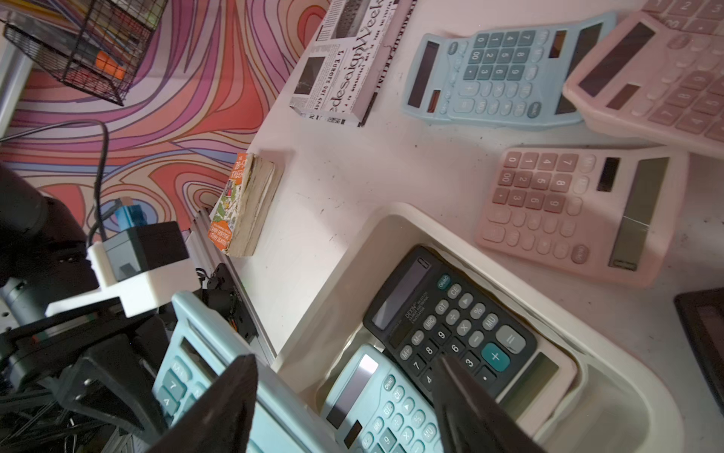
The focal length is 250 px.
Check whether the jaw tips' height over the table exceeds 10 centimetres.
yep

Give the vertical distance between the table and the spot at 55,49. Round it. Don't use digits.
thirty-four centimetres

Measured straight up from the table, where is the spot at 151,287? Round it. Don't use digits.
twenty-eight centimetres

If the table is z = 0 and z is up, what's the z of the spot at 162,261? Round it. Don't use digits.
twenty-eight centimetres

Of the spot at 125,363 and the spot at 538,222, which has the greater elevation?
the spot at 125,363

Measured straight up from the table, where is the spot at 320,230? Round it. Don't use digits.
zero centimetres

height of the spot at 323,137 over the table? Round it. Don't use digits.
zero centimetres

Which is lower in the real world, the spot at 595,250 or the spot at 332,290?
the spot at 595,250

